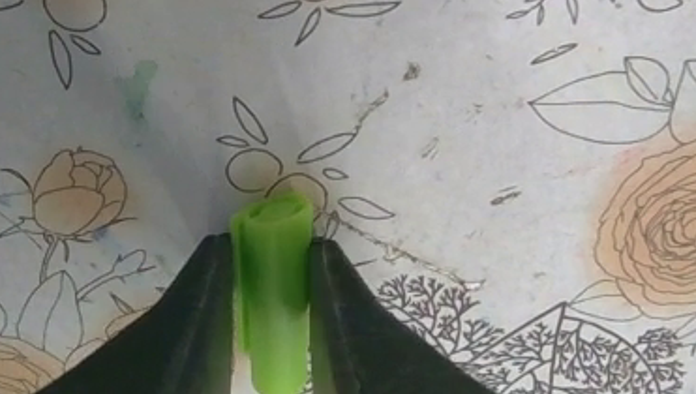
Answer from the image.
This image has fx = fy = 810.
Would the point at x=430, y=45 be farther from the viewpoint than the point at x=511, y=299? (Y/N)
Answer: N.
depth of the point at x=293, y=316
(in cm) Number only.
Answer: 15.1
Depth reading at the point at x=541, y=190 (cm)? Number only.
Answer: 15.2
Kindly provide the distance between the point at x=511, y=299 and the point at x=304, y=169. (in cm) Number only.
Answer: 5.1
